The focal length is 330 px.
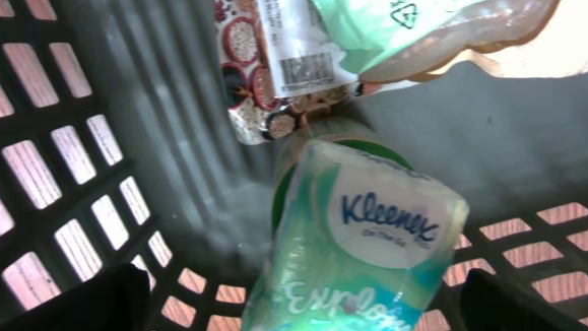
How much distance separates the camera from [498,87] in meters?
0.19

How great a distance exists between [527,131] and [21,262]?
0.26m

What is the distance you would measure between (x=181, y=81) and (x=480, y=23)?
0.497 feet

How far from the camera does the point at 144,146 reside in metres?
0.19

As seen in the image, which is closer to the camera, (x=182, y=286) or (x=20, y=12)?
(x=20, y=12)

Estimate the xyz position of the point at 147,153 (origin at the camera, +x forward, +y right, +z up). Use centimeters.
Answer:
(19.2, -8.4, 0.7)

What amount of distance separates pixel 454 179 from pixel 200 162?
6.28 inches

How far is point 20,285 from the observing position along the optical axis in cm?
11.2

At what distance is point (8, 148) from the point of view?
4.69 inches

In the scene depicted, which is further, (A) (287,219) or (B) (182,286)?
(B) (182,286)

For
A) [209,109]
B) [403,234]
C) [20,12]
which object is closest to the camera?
[403,234]

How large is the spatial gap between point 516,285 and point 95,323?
7.06 inches

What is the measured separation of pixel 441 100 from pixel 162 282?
0.19 m

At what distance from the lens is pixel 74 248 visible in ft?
0.45

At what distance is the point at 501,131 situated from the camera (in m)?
0.20

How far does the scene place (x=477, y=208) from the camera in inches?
8.40

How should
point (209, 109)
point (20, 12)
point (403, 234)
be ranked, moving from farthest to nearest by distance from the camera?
point (209, 109) → point (20, 12) → point (403, 234)

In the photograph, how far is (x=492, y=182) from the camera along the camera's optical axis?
21.0cm

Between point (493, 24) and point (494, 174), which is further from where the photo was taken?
point (494, 174)

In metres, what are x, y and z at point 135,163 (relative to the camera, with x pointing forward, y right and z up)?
(0.186, -0.089, 0.001)

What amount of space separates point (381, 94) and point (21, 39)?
6.67 inches

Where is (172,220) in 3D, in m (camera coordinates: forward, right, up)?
(0.204, -0.075, -0.034)

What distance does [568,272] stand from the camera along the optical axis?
15.8cm
